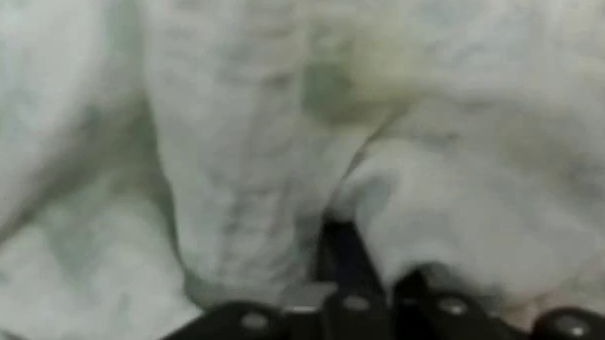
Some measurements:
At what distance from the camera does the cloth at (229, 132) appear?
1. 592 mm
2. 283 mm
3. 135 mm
3
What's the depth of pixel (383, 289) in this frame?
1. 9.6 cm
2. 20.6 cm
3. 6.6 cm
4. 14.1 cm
4
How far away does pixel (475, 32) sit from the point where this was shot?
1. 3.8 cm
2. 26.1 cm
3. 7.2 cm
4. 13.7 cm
4
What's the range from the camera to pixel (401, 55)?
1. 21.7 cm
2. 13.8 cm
2
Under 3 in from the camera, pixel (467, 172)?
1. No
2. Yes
1
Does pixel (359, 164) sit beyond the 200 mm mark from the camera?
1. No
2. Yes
1
